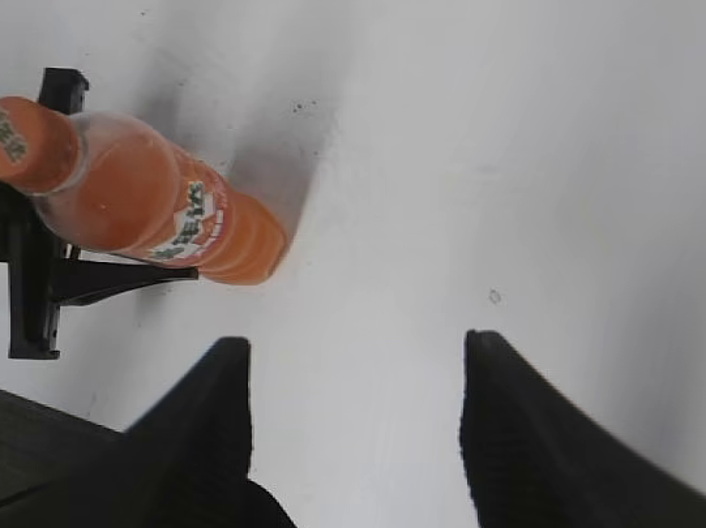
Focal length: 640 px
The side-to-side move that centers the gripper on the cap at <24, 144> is 0.11 meters left.
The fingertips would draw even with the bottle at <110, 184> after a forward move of 0.14 meters.
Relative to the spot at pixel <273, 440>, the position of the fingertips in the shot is higher.
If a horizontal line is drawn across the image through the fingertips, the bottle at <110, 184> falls above it.
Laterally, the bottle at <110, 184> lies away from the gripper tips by 0.09 meters left.
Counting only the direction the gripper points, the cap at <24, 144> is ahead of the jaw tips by 0.12 meters.
